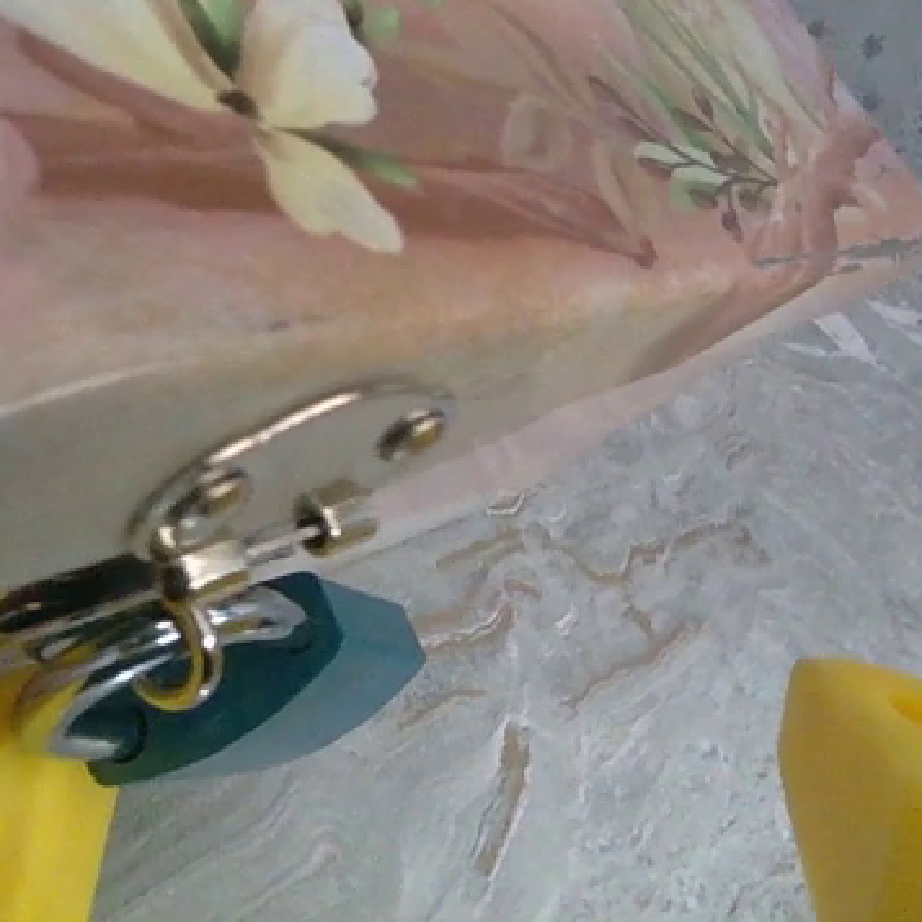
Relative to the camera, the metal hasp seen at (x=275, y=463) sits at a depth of sixty-three millimetres.
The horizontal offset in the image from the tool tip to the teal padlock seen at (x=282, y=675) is fourteen millimetres to the left.
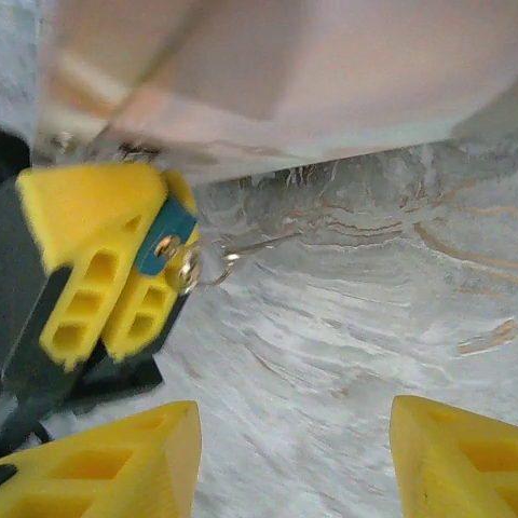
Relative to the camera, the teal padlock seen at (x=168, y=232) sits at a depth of one hundred twenty-five millimetres.
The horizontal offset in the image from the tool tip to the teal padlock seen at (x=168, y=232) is thirty-seven millimetres to the left.
